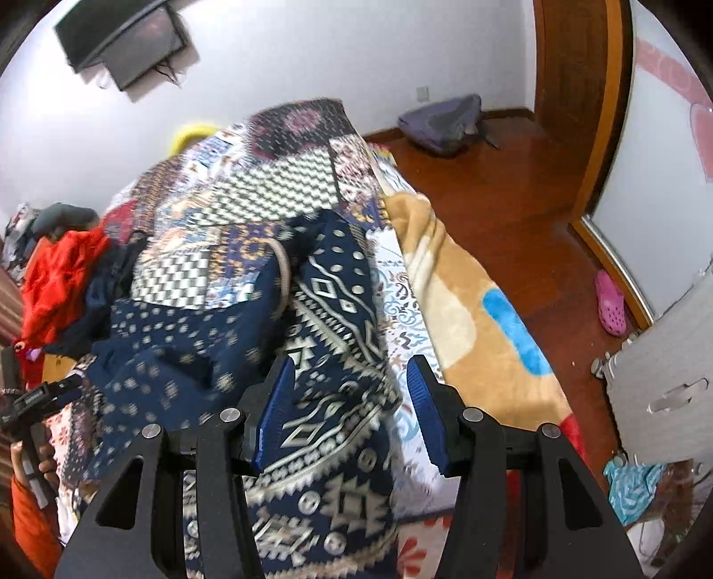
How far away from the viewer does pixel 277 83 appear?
1.004 meters

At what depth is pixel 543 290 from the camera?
2.449 ft

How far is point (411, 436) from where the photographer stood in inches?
6.26

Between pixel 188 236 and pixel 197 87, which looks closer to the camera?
pixel 188 236

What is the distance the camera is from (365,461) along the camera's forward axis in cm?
13.3

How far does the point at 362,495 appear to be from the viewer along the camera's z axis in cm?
12.1

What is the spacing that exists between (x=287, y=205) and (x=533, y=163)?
1.340 metres

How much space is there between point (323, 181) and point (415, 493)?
47.5 centimetres

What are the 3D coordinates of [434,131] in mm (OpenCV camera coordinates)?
(404, -770, 1083)

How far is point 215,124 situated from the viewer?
3.543ft

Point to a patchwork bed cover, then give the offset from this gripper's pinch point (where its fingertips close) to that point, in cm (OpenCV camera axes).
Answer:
(267, 192), offset (-15.3, -23.1, 34.8)

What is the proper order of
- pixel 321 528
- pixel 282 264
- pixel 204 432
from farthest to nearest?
pixel 282 264 → pixel 321 528 → pixel 204 432

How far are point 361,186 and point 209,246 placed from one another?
26.8 cm

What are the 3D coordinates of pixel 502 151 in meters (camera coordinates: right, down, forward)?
(0.824, -0.769, 1.150)

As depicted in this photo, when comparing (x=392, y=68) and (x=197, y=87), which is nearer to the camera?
(x=197, y=87)

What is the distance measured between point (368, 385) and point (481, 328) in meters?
0.121

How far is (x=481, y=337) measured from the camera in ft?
0.702

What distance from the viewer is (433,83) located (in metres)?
1.147
